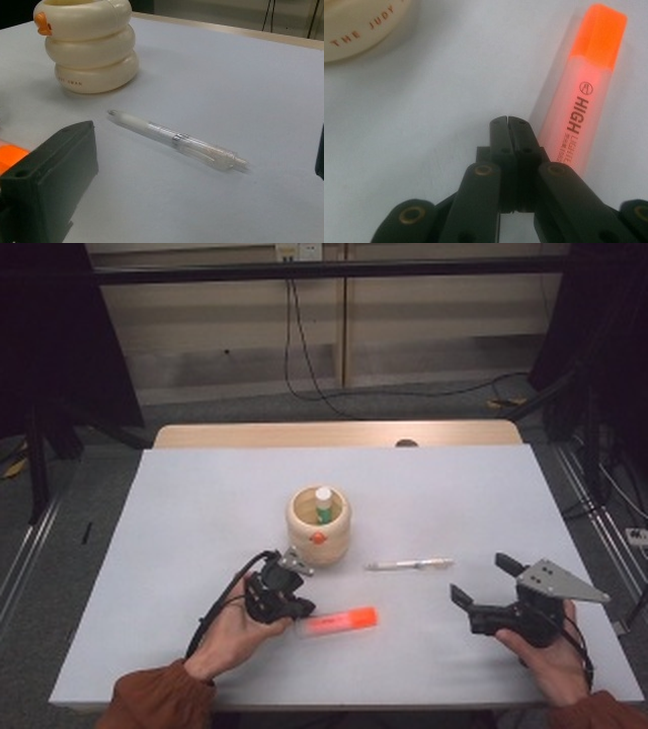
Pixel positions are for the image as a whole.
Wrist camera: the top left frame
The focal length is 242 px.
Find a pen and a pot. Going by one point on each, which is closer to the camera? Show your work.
Pen: pixel (177, 140), depth: about 20.9 cm
Pot: pixel (89, 41), depth: about 24.5 cm
Comparison: 20.9 < 24.5
Closer: pen
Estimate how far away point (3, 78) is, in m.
0.330
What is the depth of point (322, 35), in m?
1.333
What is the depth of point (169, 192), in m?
0.174
